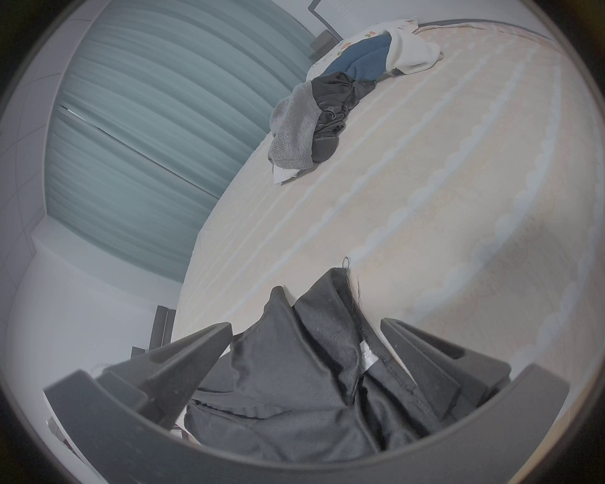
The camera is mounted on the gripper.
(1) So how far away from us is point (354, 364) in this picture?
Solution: About 107 millimeters
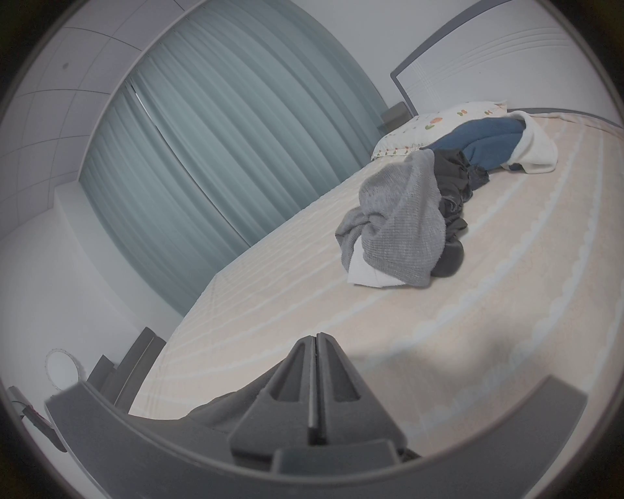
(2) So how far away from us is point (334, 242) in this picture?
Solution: About 428 millimeters
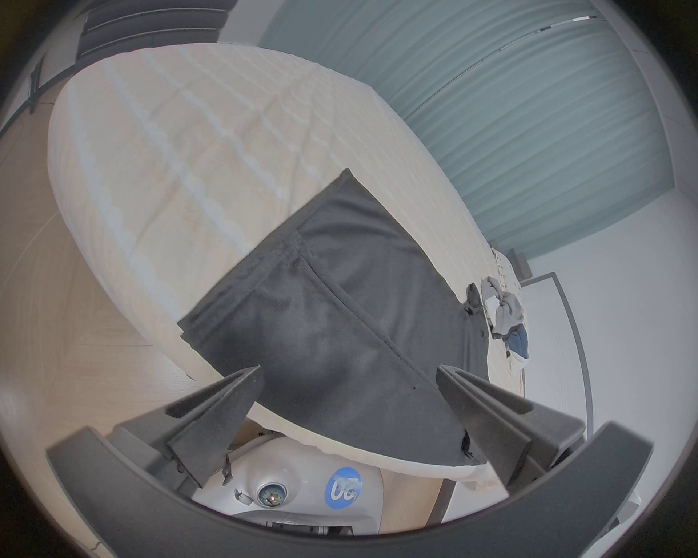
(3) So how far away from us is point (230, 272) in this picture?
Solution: About 135 millimeters
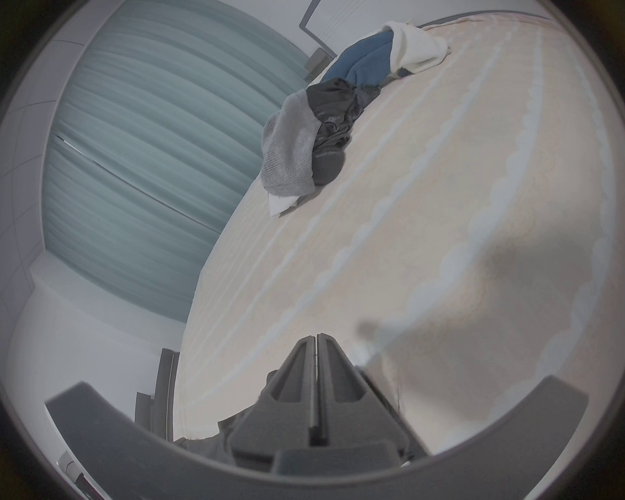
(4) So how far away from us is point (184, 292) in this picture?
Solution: About 1850 millimeters
